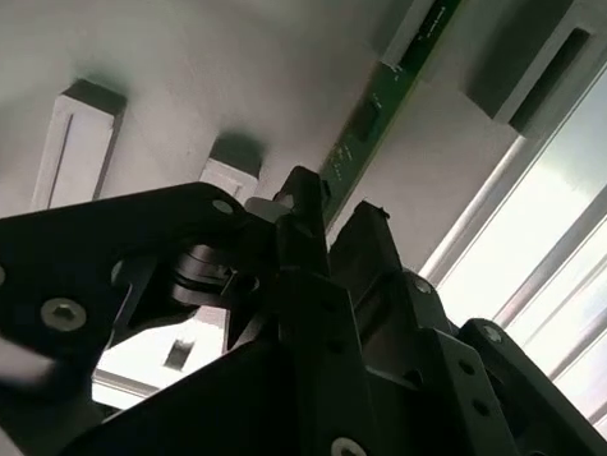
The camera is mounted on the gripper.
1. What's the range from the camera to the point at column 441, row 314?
Approximately 4.6 inches
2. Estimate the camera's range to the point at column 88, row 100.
Approximately 6.0 inches
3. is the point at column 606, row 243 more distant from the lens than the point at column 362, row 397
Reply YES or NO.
YES
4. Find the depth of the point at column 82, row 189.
Approximately 6.6 inches
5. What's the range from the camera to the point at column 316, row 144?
Approximately 6.7 inches
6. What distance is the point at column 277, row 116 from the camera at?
Approximately 6.5 inches
